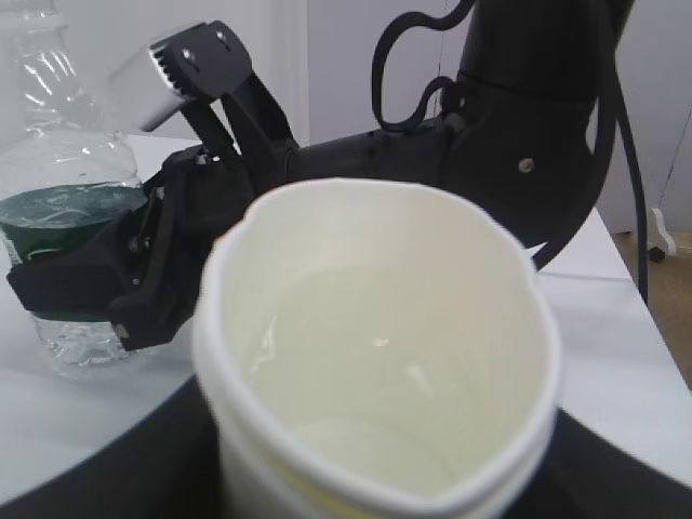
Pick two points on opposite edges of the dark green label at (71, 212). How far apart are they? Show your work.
Physical size ~ 2.3 cm
Endpoints: (65, 186), (80, 245)
Size in pixels = sqrt((80 - 65)**2 + (245 - 186)**2) = 61 px
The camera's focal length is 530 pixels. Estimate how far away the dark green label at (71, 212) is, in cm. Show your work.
Distance from the camera = focal length * physical size / size in pixels = 530 * 2.3 / 61 = 20.0 cm
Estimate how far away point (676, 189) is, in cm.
162.6
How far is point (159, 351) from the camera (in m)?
0.290
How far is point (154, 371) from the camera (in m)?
0.277
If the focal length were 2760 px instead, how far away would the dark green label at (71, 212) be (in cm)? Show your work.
Distance from the camera = focal length * physical size / size in pixels = 2760 * 2.3 / 61 = 104.1 cm
